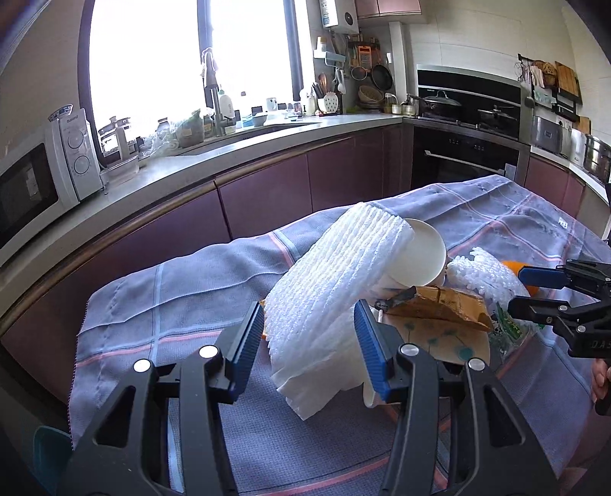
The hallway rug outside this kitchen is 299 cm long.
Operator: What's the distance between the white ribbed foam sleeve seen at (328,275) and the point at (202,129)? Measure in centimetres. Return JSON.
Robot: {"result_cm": 101.0}
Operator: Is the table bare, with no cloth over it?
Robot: No, a cloth covers the table.
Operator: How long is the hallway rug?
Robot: The hallway rug is 299 cm long.
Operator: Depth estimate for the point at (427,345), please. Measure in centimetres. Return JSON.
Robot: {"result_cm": 11.6}
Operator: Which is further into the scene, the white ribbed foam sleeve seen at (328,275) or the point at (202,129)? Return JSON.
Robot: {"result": "point at (202,129)"}
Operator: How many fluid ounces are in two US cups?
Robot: 16 fluid ounces
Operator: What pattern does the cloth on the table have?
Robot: It has a plaid pattern of light blue and pink stripes on a bluish-purple background.
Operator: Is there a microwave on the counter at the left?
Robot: Yes, a white one.
